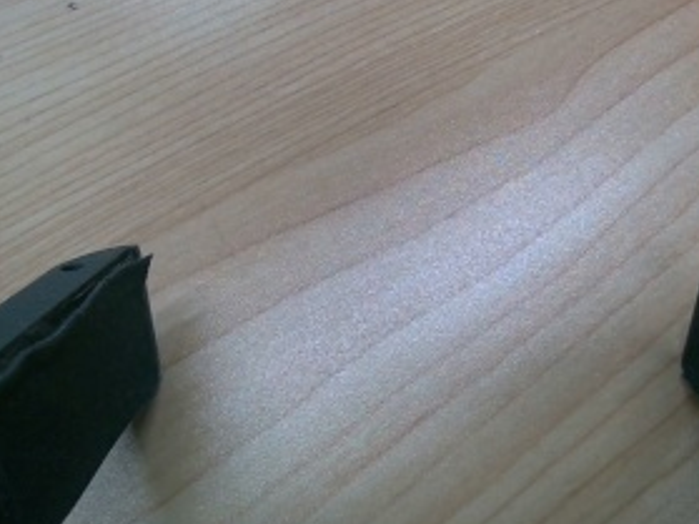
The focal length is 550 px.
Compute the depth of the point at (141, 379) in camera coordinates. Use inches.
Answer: 3in.
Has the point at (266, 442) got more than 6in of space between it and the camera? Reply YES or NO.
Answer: NO.
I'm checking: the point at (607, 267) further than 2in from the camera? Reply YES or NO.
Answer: YES.
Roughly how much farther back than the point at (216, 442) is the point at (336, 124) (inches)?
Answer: 1in.
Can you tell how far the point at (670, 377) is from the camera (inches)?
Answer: 4in.
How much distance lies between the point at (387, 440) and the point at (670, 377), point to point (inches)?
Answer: 2in.
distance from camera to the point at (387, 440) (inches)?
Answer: 4in.
